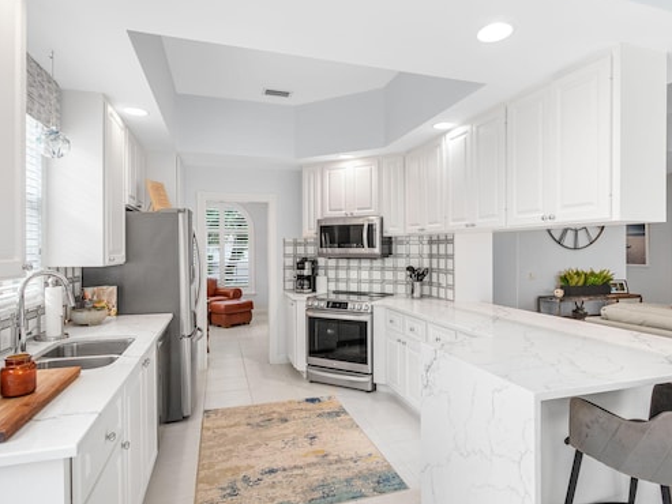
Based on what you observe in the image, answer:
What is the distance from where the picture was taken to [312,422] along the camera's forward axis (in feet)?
11.2

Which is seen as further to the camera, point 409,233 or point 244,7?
point 409,233

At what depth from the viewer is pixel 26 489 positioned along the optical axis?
1163mm

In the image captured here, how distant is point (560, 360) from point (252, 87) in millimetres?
3417

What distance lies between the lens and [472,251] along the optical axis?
147 inches

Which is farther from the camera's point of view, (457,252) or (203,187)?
(203,187)

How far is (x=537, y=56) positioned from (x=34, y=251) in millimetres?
2937

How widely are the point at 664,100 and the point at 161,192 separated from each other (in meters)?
3.76

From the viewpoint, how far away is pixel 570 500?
178 cm

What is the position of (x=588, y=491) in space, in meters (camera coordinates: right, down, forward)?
(1.20, 1.14, 2.01)

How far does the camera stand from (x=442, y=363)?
2.17 m

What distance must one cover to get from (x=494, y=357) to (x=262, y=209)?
7217mm

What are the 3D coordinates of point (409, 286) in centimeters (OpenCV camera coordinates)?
(76, 35, 434)

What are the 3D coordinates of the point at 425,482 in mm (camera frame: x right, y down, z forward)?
(482, 1231, 2273)

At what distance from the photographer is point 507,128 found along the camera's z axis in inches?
108

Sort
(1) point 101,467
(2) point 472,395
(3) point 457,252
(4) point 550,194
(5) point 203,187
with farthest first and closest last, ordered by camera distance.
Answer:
(5) point 203,187 → (3) point 457,252 → (4) point 550,194 → (2) point 472,395 → (1) point 101,467

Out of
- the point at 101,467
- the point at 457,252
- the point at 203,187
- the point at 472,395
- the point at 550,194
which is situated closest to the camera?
the point at 101,467

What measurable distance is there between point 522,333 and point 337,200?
255 centimetres

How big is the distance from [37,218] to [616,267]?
21.8 ft

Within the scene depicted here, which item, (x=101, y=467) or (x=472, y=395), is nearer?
(x=101, y=467)

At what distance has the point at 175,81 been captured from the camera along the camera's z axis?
3846mm

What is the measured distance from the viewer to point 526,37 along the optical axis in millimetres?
1912

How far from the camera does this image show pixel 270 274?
5121 mm
